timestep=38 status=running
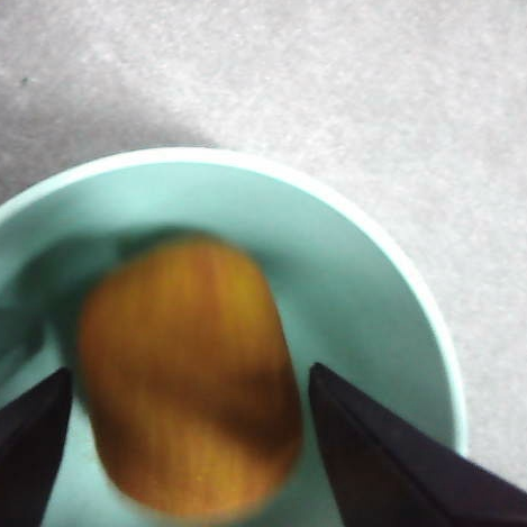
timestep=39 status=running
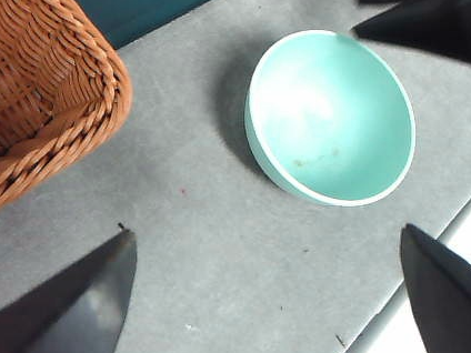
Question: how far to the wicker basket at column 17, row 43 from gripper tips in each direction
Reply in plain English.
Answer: The arm brings its fingertips to the wicker basket at column 17, row 43 by translating the gripper 5.8 inches to the left, 0.4 inches up and 7.4 inches forward.

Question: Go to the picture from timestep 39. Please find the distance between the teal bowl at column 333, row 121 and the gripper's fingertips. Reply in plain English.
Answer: From the end effector fingertips to the teal bowl at column 333, row 121 it is 10.7 inches.

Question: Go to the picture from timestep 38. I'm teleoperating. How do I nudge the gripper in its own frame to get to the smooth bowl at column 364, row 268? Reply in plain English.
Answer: The hand-frame displacement from the fingertips to the smooth bowl at column 364, row 268 is 1.5 inches to the right, 1.1 inches up and 0.2 inches forward.

